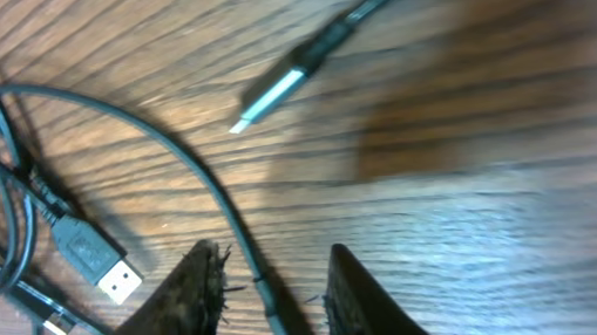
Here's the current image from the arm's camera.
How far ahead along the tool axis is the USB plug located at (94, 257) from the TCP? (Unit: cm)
5.6 centimetres
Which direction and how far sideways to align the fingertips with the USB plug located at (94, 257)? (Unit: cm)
left by 8.3 centimetres
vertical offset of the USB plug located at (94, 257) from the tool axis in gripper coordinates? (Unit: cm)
down by 5.4 centimetres
